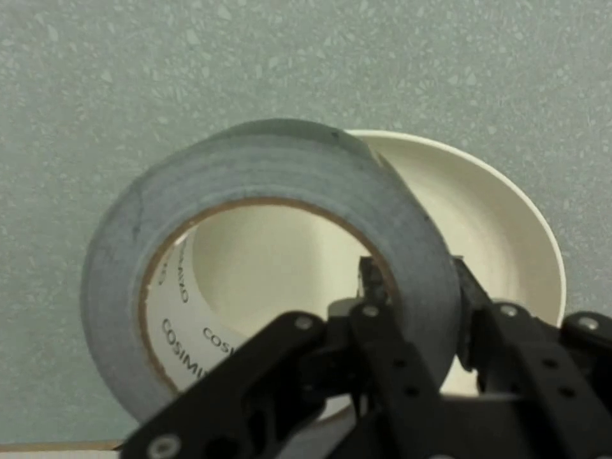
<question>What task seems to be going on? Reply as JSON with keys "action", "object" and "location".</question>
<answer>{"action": "holding or moving", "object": "roll of grey tape", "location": "over a cream bowl"}</answer>
<question>I'd like the distance from the camera to point 114,238.</question>
<answer>~137 millimetres.</answer>
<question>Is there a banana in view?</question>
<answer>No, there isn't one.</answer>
<question>Estimate depth: the tape seen at 271,162.</question>
<answer>~129 millimetres.</answer>
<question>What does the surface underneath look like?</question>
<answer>Grey with pale speckles</answer>
